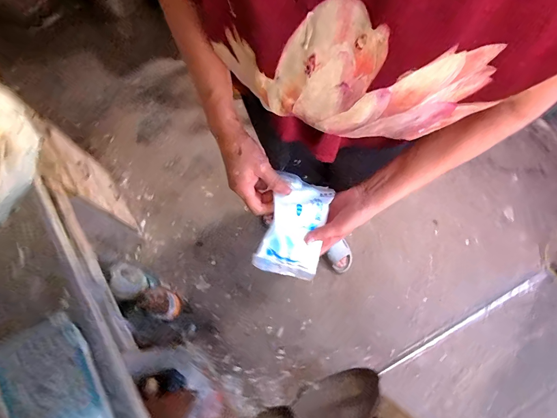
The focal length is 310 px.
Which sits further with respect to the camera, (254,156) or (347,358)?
(347,358)

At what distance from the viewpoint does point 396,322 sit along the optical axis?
1.23 meters

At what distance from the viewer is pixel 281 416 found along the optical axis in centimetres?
102.6

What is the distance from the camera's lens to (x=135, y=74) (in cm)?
184.1

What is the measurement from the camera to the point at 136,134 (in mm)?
1605

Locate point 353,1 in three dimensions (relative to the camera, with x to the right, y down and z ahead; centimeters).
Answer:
(5.7, -15.4, 23.6)

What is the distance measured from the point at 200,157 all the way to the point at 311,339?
39.76 inches

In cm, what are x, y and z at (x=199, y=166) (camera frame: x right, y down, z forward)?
(-38.8, -20.4, 155.0)

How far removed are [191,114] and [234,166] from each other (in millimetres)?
1330

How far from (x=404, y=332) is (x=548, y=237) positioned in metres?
0.82

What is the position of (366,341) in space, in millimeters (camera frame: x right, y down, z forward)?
(364, 550, 1209)

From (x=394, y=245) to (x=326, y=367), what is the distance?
1.963 feet

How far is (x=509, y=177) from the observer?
1430 mm

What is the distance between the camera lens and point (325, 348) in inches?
47.49

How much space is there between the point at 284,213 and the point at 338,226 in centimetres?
8.9

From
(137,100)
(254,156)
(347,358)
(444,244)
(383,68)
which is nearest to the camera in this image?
(383,68)

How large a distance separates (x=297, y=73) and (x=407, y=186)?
0.823 ft

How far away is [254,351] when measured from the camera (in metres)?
1.19

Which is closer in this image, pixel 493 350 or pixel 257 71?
pixel 257 71

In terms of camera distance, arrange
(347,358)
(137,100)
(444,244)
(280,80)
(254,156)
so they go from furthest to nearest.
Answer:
1. (137,100)
2. (444,244)
3. (347,358)
4. (254,156)
5. (280,80)

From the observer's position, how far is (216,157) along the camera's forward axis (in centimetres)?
156.1

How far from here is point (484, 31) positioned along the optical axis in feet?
0.76

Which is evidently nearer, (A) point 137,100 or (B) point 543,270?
(B) point 543,270
